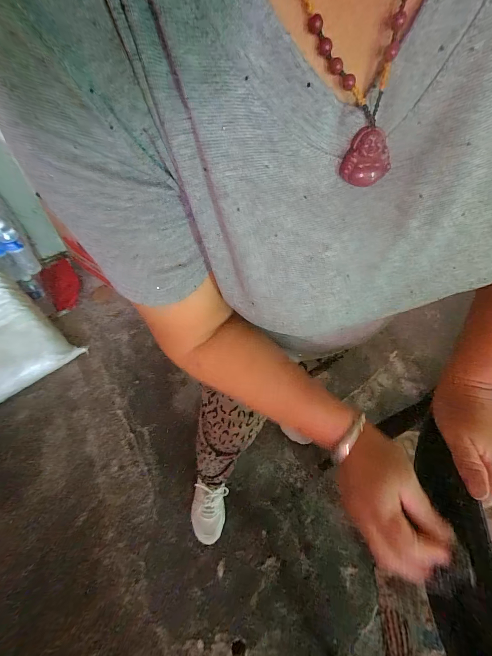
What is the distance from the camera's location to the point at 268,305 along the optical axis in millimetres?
196

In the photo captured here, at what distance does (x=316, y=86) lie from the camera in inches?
4.96

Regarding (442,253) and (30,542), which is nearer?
(442,253)

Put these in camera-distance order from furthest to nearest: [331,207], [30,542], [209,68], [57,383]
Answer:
[57,383] > [30,542] > [331,207] > [209,68]

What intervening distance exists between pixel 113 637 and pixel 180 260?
1.02 meters

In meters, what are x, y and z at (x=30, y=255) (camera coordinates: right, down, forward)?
(-0.953, -0.319, 1.240)

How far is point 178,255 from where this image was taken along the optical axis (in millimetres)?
190

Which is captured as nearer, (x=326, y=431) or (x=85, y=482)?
(x=326, y=431)

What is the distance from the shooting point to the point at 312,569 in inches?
31.96

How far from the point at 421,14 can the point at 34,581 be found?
1.22 m

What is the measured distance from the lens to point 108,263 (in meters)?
0.20

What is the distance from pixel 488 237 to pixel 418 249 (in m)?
0.04

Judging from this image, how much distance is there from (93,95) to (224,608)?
106.5 centimetres

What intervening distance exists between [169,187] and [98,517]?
41.19 inches

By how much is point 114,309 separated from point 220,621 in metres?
1.31

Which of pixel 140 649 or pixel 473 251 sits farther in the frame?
pixel 140 649

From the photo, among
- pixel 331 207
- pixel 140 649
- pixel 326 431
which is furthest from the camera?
pixel 140 649

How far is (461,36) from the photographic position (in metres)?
0.12

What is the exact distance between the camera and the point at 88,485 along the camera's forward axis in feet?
2.98

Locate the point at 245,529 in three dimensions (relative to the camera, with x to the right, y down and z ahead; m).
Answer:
(-0.002, 0.619, 0.865)

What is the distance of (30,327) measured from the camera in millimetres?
1070

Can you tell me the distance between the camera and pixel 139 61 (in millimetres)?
113

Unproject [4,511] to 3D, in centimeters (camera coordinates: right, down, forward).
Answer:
(-73.8, 55.9, 85.8)
